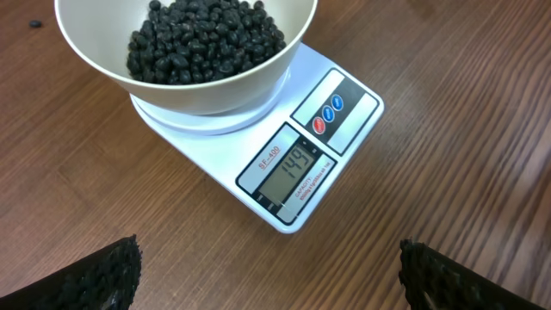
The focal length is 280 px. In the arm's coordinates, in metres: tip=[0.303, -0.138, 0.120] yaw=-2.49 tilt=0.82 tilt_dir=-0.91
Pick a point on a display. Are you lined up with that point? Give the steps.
Display: at (287, 173)
Spot straight below the gripper: (275, 259)
Error right in the image ≈ 0.010 m
Error up in the image ≈ 0.066 m
Image right, in the arm's axes = (cos(yaw), sin(yaw)) = (cos(-2.49), sin(-2.49)) = (-0.795, -0.606)
Image up, in the arm's axes = (-sin(yaw), cos(yaw)) = (0.606, -0.795)
Move = error right * image right + error up * image up = 0.010 * (-0.795, -0.606) + 0.066 * (0.606, -0.795) = (0.032, -0.059) m
Target = tip + move = (0.303, -0.138) + (0.032, -0.059) = (0.335, -0.197) m
Length of the move = sqrt(0.032^2 + (-0.059)^2) = 0.067 m
Lined up (within 0.02 m)? 0.067 >= 0.02, so no
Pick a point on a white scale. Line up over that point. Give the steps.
White scale: at (274, 147)
Spot straight below the gripper: (275, 259)
Error right in the image ≈ -0.001 m
Error up in the image ≈ 0.086 m
Image right, in the arm's axes = (cos(yaw), sin(yaw)) = (cos(-2.49), sin(-2.49)) = (-0.795, -0.606)
Image up, in the arm's axes = (-sin(yaw), cos(yaw)) = (0.606, -0.795)
Move = error right * image right + error up * image up = -0.001 * (-0.795, -0.606) + 0.086 * (0.606, -0.795) = (0.053, -0.068) m
Target = tip + move = (0.303, -0.138) + (0.053, -0.068) = (0.356, -0.206) m
Length of the move = sqrt(0.053^2 + (-0.068)^2) = 0.086 m
Lined up before moving (within 0.02 m)? 0.086 >= 0.02, so no
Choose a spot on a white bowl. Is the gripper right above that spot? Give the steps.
White bowl: at (98, 22)
Spot straight below the gripper: (275, 259)
Error right in the image ≈ -0.132 m
Error up in the image ≈ 0.161 m
Image right, in the arm's axes = (cos(yaw), sin(yaw)) = (cos(-2.49), sin(-2.49)) = (-0.795, -0.606)
Image up, in the arm's axes = (-sin(yaw), cos(yaw)) = (0.606, -0.795)
Move = error right * image right + error up * image up = -0.132 * (-0.795, -0.606) + 0.161 * (0.606, -0.795) = (0.203, -0.048) m
Target = tip + move = (0.303, -0.138) + (0.203, -0.048) = (0.506, -0.186) m
Length of the move = sqrt(0.203^2 + (-0.048)^2) = 0.209 m
Lined up (within 0.02 m)? 0.209 >= 0.02, so no
